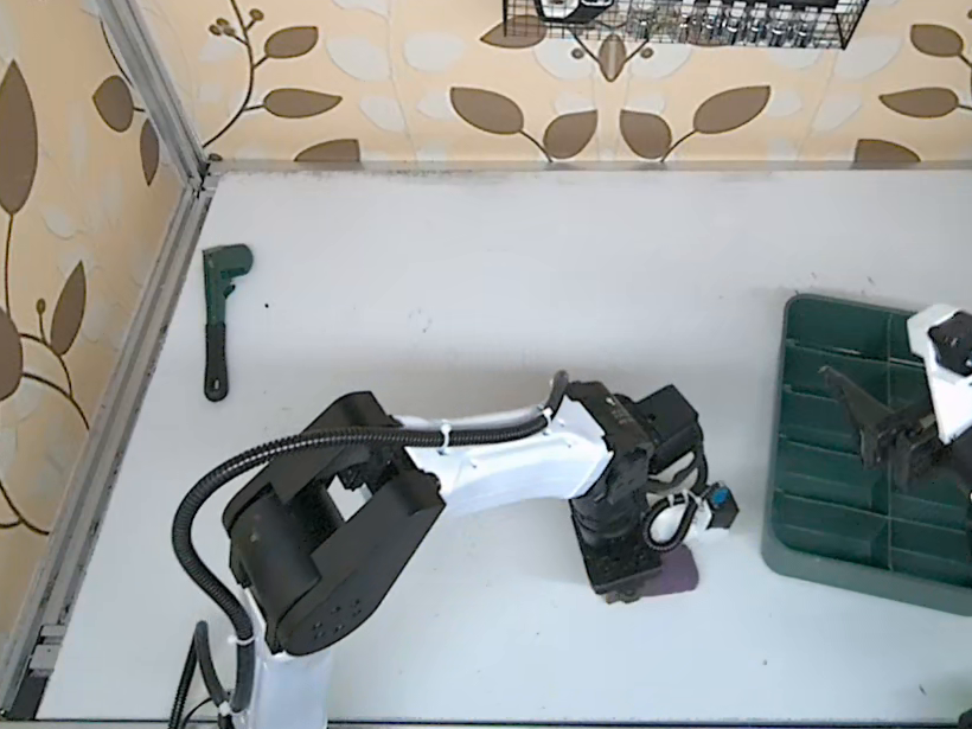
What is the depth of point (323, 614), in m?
0.476
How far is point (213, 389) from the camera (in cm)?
100.3
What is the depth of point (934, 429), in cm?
59.6
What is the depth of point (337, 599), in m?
0.475
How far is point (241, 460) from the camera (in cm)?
45.2
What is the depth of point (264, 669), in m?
0.549
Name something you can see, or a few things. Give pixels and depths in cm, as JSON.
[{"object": "green handled tool", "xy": [215, 324], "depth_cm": 105.3}]
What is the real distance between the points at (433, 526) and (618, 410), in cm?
22.1
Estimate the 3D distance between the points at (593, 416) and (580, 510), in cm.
13.9
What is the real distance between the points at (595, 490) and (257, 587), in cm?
25.2
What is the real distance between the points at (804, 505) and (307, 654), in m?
0.512
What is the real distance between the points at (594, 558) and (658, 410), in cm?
15.0
